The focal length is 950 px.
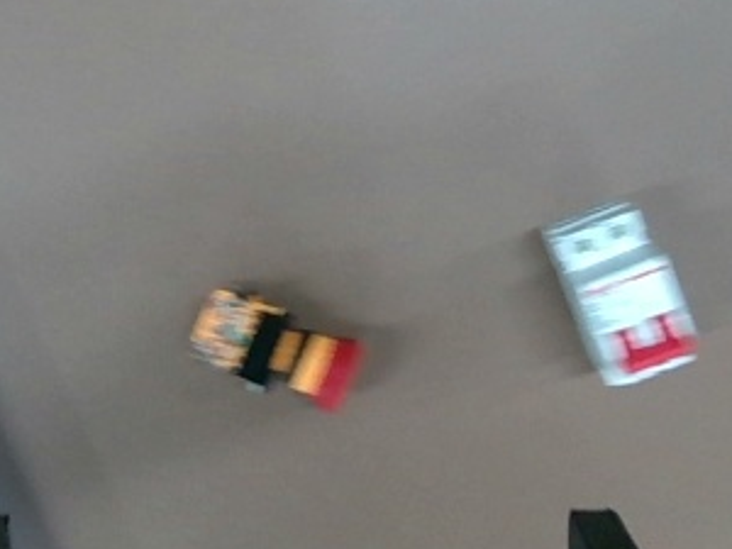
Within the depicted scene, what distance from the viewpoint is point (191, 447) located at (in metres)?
0.501

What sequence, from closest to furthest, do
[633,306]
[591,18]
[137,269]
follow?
[633,306]
[591,18]
[137,269]

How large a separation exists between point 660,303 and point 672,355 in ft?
0.076

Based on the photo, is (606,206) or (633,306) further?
(606,206)

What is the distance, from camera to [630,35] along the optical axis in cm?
44.1

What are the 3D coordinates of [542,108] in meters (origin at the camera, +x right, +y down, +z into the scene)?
(0.085, -0.080, 0.451)

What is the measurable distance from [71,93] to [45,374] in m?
0.146

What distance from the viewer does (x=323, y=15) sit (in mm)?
440

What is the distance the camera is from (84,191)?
18.29 inches

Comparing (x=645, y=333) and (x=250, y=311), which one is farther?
(x=250, y=311)

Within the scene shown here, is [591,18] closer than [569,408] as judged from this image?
Yes

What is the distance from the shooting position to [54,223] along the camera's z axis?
0.469 metres

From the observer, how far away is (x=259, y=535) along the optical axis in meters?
0.514

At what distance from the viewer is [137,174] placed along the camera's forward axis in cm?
46.2

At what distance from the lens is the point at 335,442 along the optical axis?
1.636 ft

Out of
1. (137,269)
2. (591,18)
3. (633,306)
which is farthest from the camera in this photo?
(137,269)

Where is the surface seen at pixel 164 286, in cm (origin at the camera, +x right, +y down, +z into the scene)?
(-10.2, 0.6, 47.7)

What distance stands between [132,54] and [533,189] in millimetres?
205

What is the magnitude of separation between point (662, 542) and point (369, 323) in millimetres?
196

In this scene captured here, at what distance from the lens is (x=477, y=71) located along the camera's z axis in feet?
1.465

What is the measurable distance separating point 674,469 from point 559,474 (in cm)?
5.9

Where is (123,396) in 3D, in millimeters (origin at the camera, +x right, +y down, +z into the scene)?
(-126, 62, 494)

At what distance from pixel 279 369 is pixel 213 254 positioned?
0.218ft
